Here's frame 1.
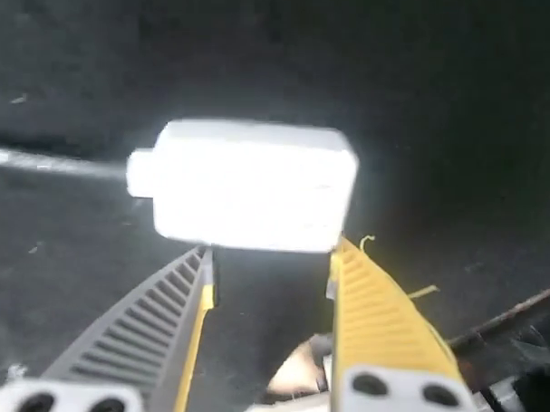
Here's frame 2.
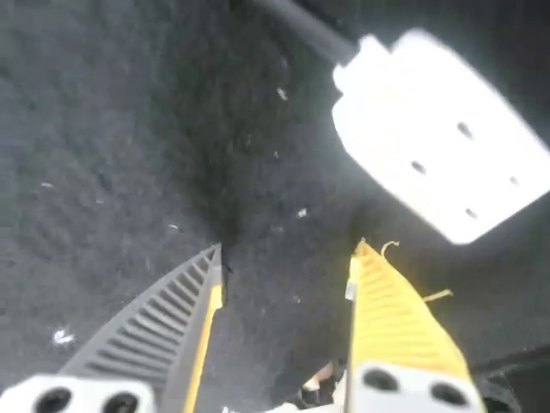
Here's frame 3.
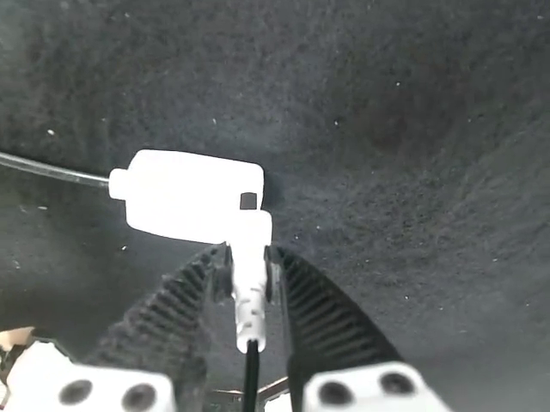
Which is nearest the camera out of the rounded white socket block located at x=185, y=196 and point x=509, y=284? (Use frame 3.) the rounded white socket block located at x=185, y=196
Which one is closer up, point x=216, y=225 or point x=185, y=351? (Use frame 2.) point x=185, y=351
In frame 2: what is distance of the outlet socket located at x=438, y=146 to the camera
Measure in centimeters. 11.1cm
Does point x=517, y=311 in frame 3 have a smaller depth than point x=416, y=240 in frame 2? no
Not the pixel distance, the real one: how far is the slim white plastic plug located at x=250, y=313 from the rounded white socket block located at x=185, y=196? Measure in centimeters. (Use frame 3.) 5.1cm
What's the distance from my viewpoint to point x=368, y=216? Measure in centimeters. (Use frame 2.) 12.7cm
